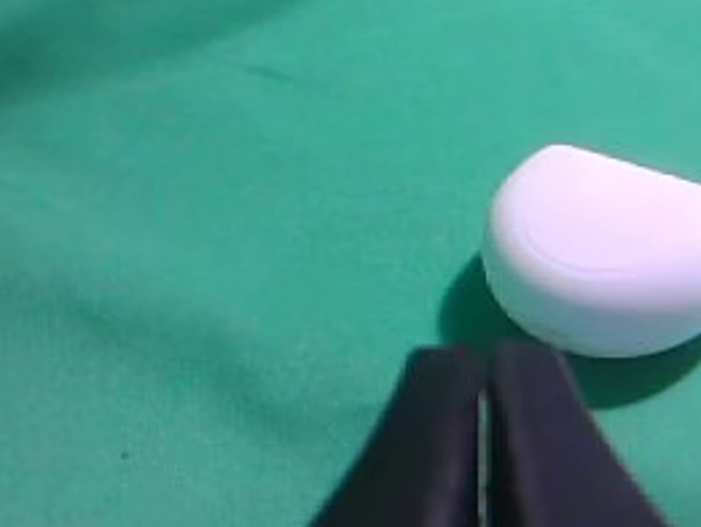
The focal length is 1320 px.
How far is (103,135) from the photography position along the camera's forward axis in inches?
15.24

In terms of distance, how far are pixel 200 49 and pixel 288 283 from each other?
10.4 centimetres

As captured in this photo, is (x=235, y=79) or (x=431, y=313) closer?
(x=431, y=313)

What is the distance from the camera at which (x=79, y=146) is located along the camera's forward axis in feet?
1.27

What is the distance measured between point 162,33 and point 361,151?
0.309 feet

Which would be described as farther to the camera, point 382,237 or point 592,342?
point 382,237

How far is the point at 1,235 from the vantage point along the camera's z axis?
0.37 metres

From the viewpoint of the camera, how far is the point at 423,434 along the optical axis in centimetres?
10.0

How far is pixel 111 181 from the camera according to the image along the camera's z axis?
37.4cm

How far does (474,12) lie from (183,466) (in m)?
0.15

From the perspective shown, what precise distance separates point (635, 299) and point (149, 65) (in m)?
0.19

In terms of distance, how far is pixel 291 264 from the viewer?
0.34 meters

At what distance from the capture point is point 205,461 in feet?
1.00

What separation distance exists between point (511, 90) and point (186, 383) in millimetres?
114

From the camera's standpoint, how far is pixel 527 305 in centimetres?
28.0

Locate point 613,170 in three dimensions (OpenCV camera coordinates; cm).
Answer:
(5.7, -2.0, 28.5)

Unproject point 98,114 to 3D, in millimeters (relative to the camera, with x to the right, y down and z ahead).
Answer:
(-74, -44, 394)

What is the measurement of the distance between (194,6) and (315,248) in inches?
4.66

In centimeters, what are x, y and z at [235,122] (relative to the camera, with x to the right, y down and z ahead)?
(-3.3, -4.0, 37.6)

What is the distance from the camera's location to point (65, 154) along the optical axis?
387 mm
